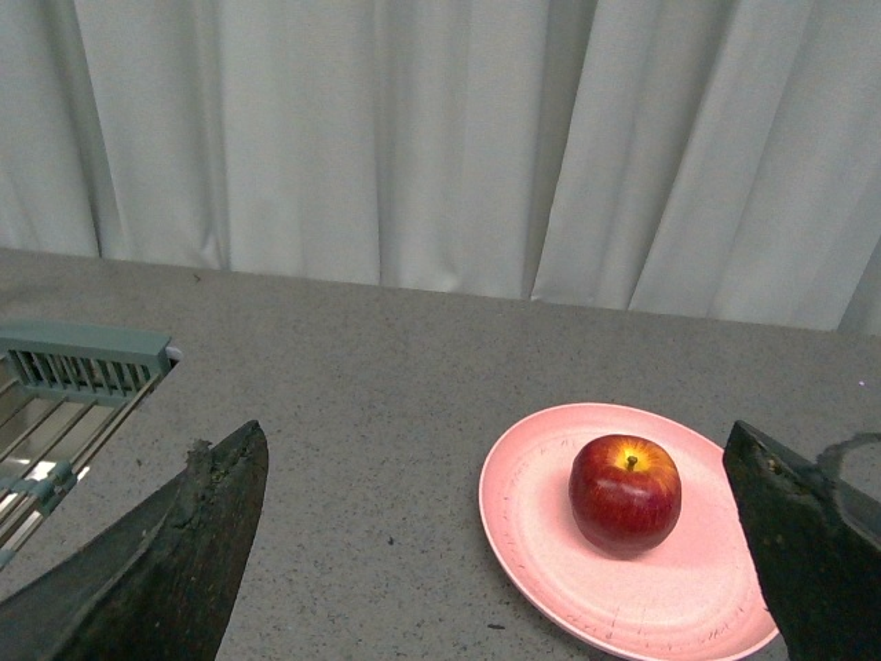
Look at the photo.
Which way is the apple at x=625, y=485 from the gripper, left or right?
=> right
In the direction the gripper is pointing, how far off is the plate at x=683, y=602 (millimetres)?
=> 154 mm
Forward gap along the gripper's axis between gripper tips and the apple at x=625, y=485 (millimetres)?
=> 190 mm
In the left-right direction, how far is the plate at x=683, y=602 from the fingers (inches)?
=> right 6 in
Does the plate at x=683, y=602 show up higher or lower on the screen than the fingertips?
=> lower
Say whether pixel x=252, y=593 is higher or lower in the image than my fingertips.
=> lower
